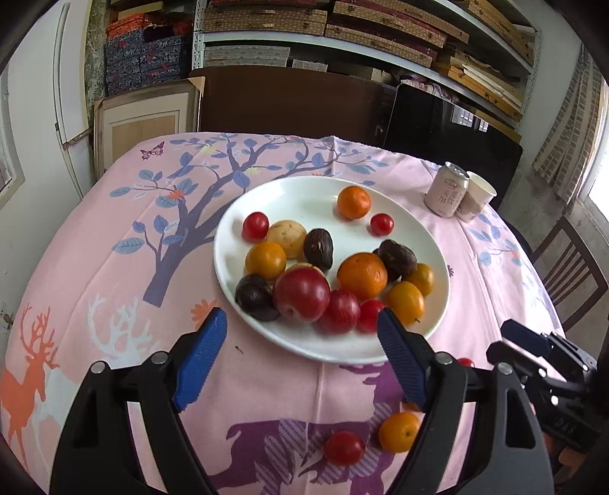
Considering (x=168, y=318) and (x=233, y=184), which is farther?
(x=233, y=184)

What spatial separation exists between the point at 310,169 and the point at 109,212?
340 millimetres

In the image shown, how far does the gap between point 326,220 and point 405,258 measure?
0.132 meters

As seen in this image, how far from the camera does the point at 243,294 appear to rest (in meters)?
0.164

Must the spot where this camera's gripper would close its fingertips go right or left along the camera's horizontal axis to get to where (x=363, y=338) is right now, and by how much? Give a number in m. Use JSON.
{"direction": "right", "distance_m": 0.055}

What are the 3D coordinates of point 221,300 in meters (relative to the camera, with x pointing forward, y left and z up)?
(0.206, 0.075, -0.046)

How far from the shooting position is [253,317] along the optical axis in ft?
0.548

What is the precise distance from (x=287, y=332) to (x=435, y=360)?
0.130 m

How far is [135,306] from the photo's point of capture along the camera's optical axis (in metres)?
0.182

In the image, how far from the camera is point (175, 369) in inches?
2.73

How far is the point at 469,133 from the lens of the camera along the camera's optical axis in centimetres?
84.0

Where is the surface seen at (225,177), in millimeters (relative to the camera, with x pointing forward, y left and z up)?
(345, 119, 117)

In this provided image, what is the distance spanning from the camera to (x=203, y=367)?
0.279ft

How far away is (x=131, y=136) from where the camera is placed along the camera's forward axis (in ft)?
2.679

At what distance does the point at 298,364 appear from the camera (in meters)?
0.177

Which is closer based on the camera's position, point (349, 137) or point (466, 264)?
point (466, 264)

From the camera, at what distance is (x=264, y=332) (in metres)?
0.158

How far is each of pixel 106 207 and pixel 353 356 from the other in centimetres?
37.7

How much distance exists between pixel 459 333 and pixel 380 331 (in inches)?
7.15

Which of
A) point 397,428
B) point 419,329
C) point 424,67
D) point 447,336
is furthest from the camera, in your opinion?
point 424,67

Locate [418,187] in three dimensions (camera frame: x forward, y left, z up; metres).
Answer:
(0.426, -0.239, 0.130)

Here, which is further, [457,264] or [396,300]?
[457,264]

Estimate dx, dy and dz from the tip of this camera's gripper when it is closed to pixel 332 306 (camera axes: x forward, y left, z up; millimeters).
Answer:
(42, -23, -7)

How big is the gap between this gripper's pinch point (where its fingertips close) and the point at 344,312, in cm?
5.5

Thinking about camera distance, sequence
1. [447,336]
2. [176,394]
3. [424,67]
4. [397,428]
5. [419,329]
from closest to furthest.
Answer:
[176,394]
[397,428]
[419,329]
[447,336]
[424,67]

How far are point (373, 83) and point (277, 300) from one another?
3.565 feet

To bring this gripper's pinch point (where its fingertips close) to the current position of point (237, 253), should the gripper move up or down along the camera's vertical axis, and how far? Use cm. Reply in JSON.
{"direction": "up", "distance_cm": 3.2}
